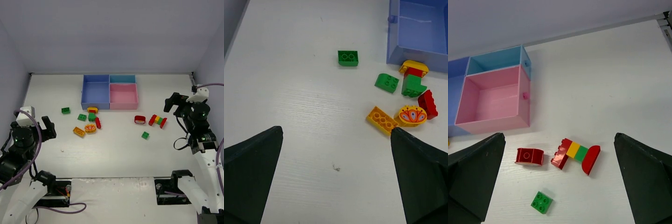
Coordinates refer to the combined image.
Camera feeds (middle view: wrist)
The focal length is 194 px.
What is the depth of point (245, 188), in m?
0.094
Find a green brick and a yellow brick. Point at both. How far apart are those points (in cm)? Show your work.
Green brick: at (348, 57), depth ~ 44.6 cm
Yellow brick: at (382, 120), depth ~ 41.2 cm
Gap in the image plane ~ 15.9 cm
Depth gap = 44.6 - 41.2 = 3.4 cm
Straight-line distance = sqrt(gap in the image plane**2 + depth gap**2) = sqrt(15.9**2 + 3.4**2) = 16.3 cm
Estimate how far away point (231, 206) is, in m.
0.082
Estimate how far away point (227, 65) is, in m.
0.431
